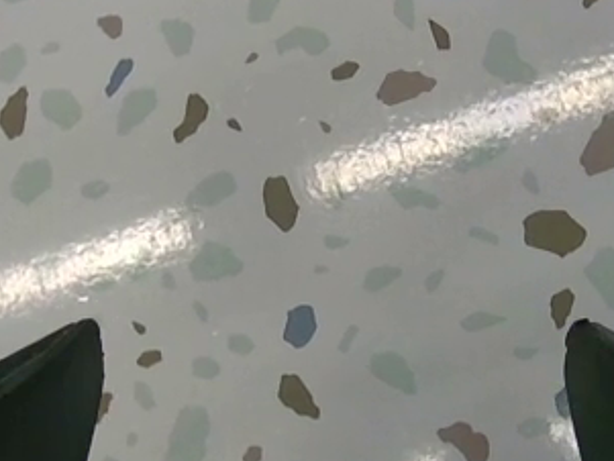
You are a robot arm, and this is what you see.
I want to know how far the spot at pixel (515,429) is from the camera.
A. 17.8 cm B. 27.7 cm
B
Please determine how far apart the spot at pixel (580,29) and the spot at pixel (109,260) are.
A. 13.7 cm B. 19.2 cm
B
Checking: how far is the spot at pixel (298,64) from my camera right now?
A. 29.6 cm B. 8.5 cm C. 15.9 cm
A
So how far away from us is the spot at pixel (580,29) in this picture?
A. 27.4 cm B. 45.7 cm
A
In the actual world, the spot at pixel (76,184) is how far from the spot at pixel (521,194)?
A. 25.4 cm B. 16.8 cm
B
